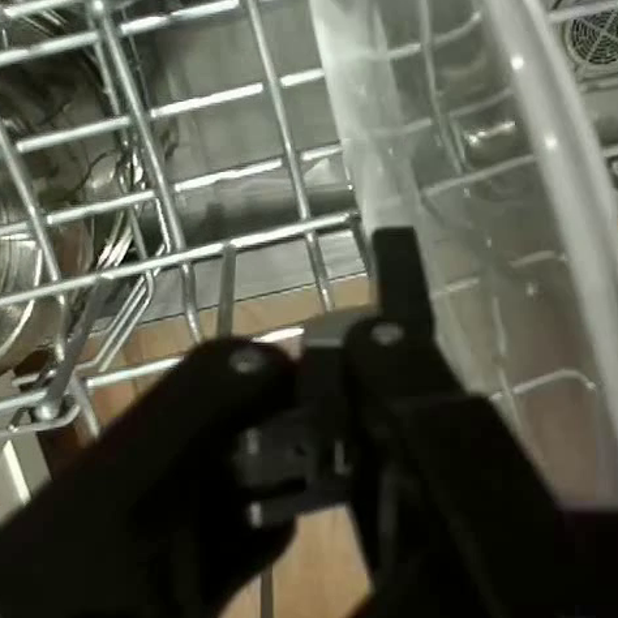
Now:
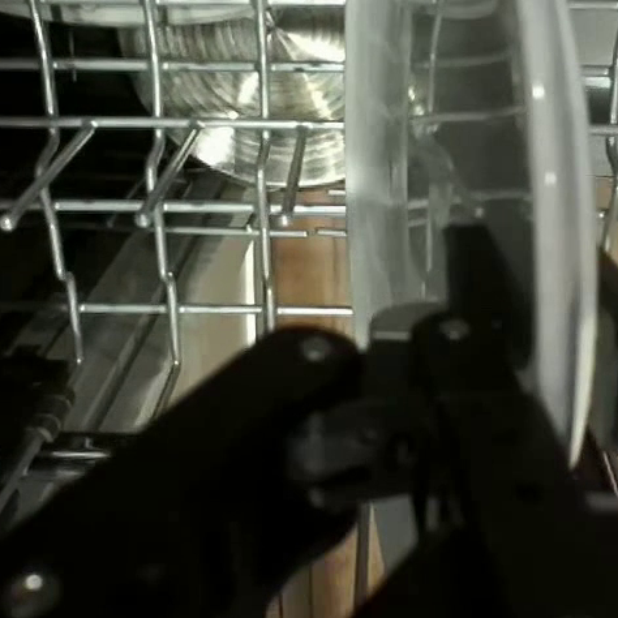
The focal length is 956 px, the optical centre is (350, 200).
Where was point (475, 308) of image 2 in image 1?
on the gripper
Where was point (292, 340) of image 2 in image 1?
on the gripper
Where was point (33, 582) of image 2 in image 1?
on the gripper
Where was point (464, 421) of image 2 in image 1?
on the gripper
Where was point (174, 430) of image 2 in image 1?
on the gripper
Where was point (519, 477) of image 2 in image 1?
on the gripper
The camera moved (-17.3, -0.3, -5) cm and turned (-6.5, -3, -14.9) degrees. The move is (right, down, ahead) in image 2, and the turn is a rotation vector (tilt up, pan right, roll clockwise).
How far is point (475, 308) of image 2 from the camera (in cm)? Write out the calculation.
In image 1: it moves with the camera, so can't triangulate
Depth ≈ 13.8 cm
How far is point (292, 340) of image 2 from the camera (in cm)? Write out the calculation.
In image 1: it moves with the camera, so can't triangulate
Depth ≈ 12.1 cm
